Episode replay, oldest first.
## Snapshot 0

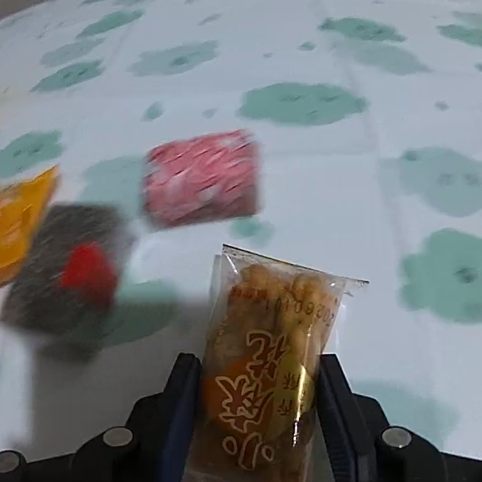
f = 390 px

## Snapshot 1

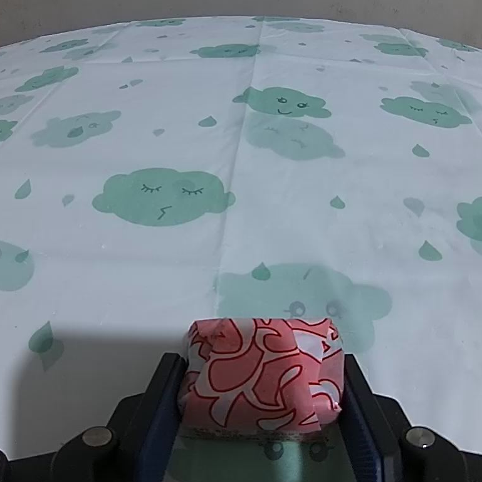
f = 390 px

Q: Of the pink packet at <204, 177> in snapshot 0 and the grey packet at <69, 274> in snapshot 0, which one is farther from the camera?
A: From the camera's viewpoint, the farther of the grey packet at <69, 274> in snapshot 0 and the pink packet at <204, 177> in snapshot 0 is the pink packet.
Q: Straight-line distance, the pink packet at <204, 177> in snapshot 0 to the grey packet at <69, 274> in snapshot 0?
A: The 3D distance between the pink packet at <204, 177> in snapshot 0 and the grey packet at <69, 274> in snapshot 0 comes to 6.4 cm.
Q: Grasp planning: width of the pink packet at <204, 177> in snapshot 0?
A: The pink packet at <204, 177> in snapshot 0 is approximately 4.8 cm in width.
